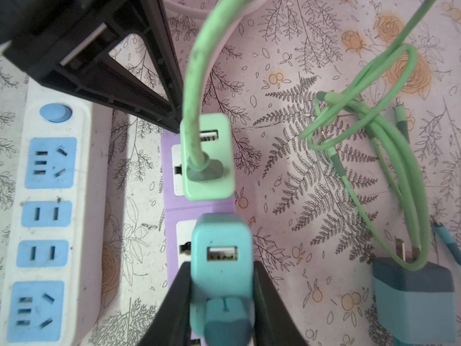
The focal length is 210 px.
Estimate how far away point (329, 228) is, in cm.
17.0
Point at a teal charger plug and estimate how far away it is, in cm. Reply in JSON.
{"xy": [222, 304], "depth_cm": 7.0}
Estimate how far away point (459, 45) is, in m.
0.194
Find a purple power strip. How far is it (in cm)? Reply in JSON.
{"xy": [181, 209], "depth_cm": 14.0}
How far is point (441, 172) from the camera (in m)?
0.178
